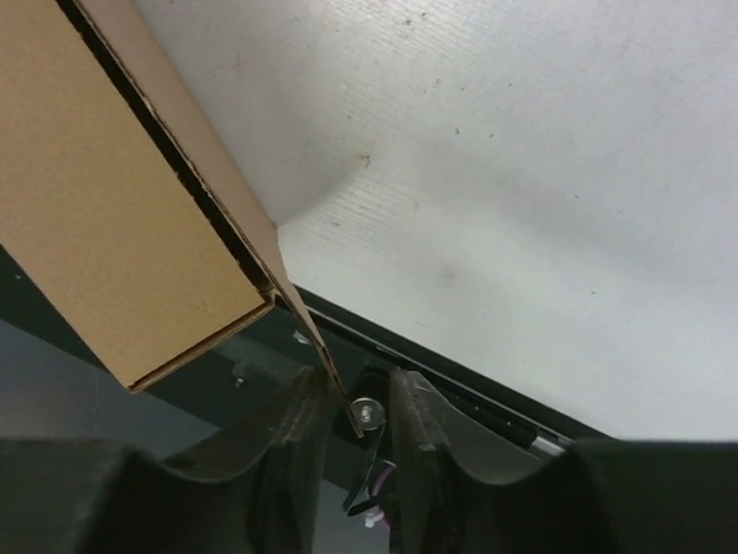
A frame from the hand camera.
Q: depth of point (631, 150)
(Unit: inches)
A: 11.8 in.
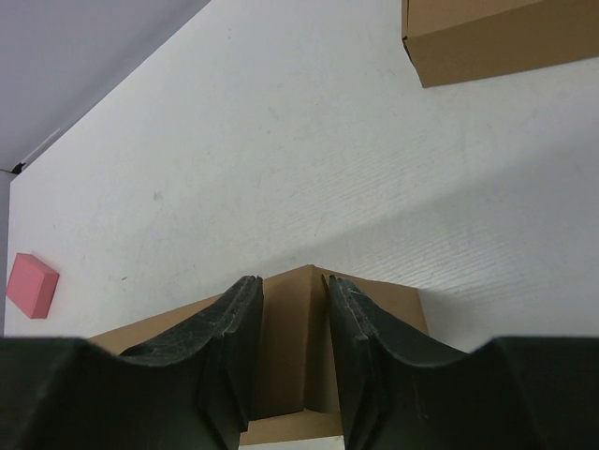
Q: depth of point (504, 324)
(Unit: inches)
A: 10.6 in.
